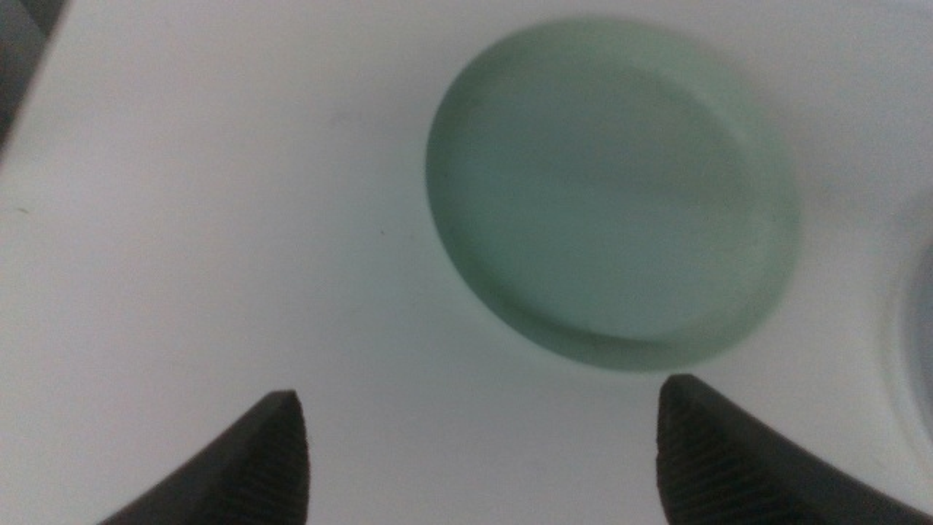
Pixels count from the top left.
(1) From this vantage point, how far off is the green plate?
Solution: Depth: 12.9 in.
